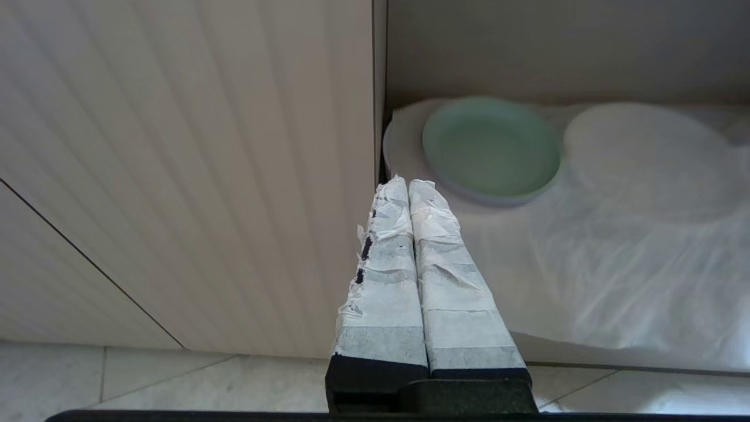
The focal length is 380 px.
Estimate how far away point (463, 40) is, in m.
0.613
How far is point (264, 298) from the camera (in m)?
0.572
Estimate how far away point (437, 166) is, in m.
0.513
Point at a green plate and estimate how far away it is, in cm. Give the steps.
Position in the image: (490, 144)
Edges: (428, 120), (554, 178)
Apparent size = √((554 − 428)² + (178 − 120)²) = 139 px
True size ≈ 19.1 cm
Distance = focal length × true size / apparent size = 380 × 19.1 / 139 = 52.2 cm
